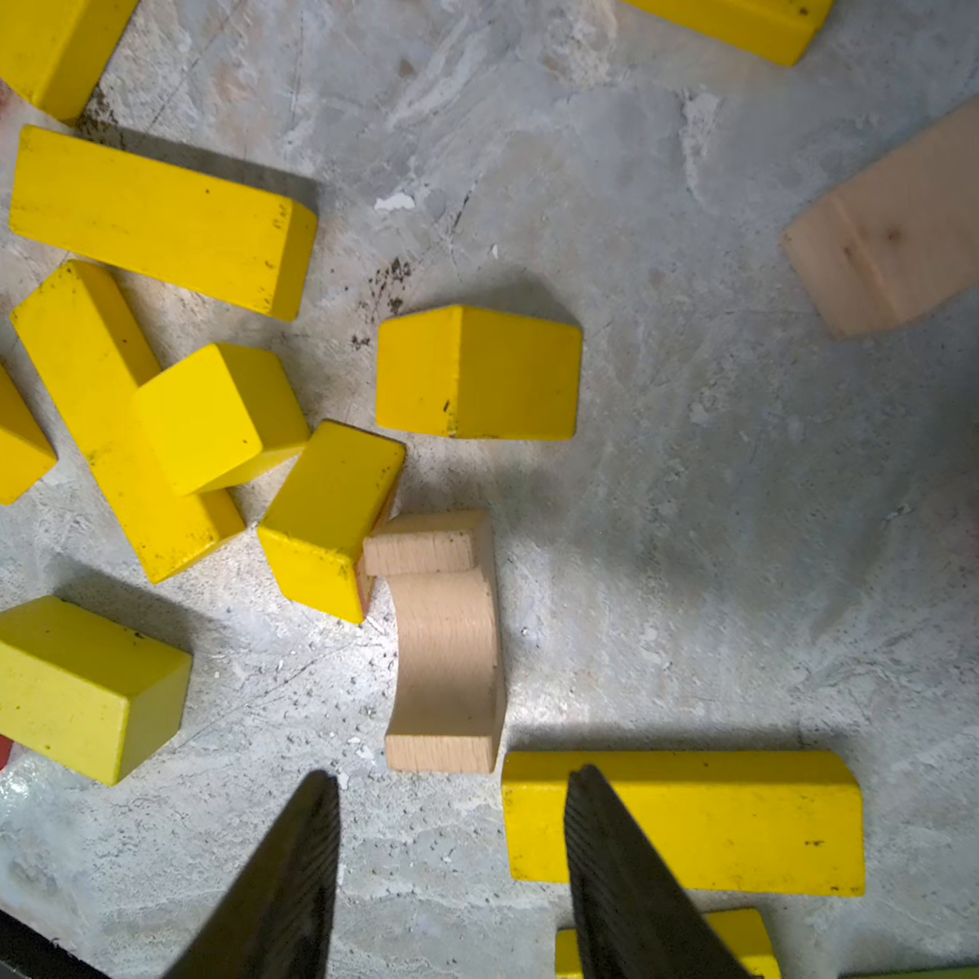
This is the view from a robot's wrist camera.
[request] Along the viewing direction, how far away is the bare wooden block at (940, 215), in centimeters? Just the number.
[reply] 10.9
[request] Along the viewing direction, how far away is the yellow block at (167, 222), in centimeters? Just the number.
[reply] 15.4
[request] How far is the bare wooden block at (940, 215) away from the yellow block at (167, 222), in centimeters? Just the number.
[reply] 18.2
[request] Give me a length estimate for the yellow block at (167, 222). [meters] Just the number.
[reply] 0.090
